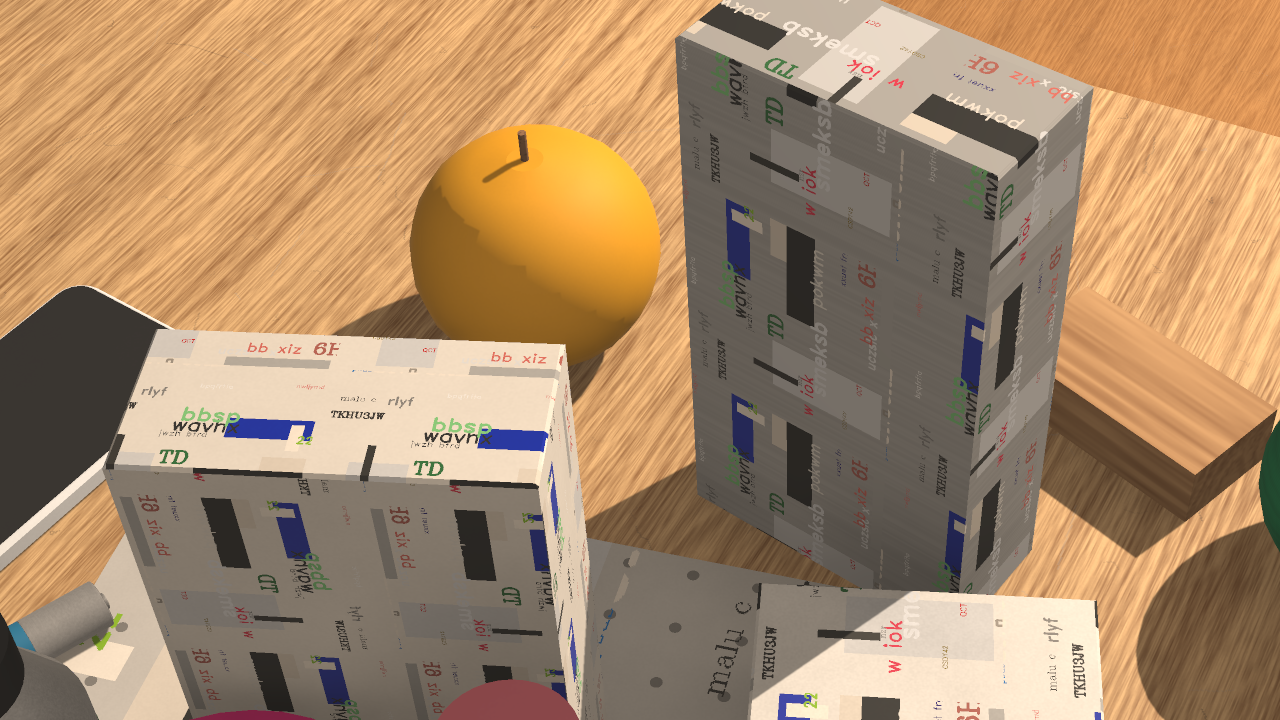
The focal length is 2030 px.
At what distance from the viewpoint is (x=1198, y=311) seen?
64.7 cm

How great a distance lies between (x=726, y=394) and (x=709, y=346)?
17 millimetres

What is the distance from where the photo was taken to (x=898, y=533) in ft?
1.795

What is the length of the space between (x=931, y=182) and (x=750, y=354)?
10.1 cm

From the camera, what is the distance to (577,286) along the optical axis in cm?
59.8

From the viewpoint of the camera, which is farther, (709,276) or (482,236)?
(482,236)

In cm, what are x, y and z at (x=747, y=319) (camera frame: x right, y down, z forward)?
(2.8, -1.1, 53.4)

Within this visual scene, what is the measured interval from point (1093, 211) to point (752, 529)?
179 millimetres

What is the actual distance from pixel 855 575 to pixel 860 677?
6.7 centimetres

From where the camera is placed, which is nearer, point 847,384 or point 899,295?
point 899,295

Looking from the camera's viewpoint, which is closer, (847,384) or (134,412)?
(134,412)

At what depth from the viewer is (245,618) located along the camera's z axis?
43.7cm

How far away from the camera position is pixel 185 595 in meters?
0.433

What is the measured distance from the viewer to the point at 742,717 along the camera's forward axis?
547 millimetres

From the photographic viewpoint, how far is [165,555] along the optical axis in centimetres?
42.4

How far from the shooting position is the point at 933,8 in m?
2.058

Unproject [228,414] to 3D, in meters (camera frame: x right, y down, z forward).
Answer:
(-0.084, 0.011, 0.413)
